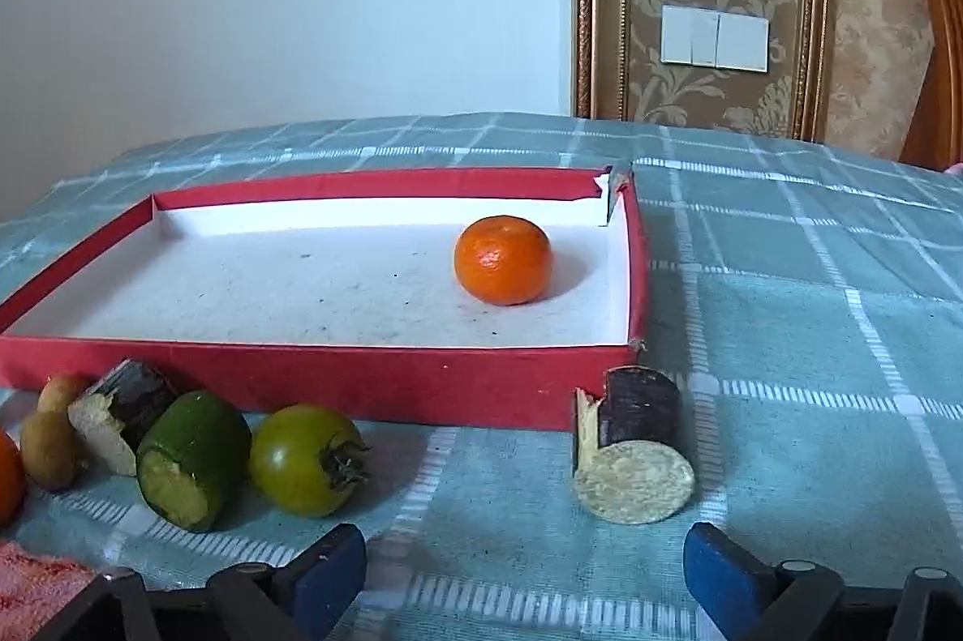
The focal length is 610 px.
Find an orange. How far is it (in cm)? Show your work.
Location: (501, 253)
Endpoints: (453, 260), (552, 260)
Apparent size = 552 − 453 = 99 px
True size ≈ 4.5 cm
Depth = focal length × true size / apparent size = 610 × 4.5 / 99 = 27.7 cm
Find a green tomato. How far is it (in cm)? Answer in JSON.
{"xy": [308, 455], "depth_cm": 16.0}
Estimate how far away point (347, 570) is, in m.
0.125
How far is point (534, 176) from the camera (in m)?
0.338
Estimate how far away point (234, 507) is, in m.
0.175
